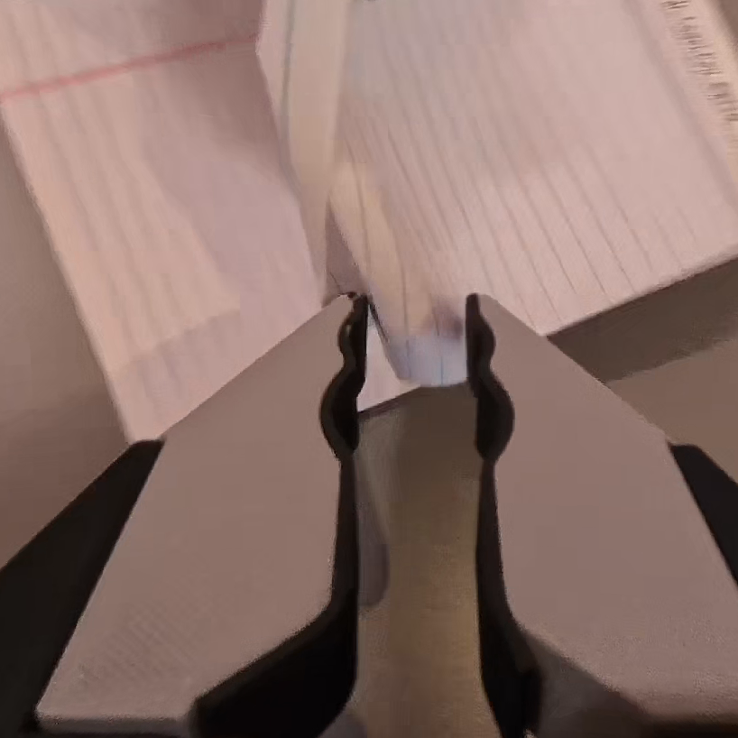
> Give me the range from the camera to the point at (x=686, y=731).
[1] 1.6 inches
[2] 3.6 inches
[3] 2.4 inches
[3]
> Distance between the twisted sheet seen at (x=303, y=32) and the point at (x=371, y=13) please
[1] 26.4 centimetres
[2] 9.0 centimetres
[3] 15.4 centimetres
[2]
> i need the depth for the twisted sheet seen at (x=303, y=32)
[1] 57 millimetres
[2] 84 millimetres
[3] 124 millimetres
[3]
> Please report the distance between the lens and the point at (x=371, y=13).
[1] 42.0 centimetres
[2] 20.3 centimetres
[2]
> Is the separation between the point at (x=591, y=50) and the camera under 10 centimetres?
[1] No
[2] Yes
[1]
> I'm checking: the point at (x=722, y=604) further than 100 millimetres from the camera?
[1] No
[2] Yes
[1]
